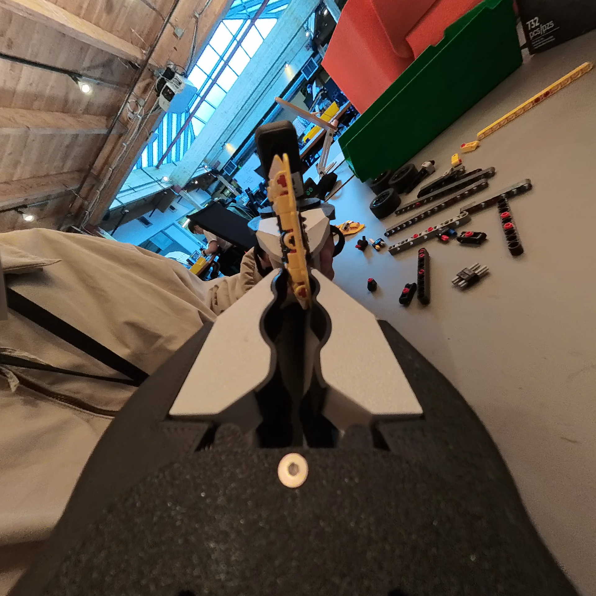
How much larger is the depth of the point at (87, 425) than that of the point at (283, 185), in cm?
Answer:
12.2
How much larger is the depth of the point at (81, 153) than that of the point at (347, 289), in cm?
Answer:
393.7
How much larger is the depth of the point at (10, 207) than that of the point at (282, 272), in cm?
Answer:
356.2
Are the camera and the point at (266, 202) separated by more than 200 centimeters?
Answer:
yes
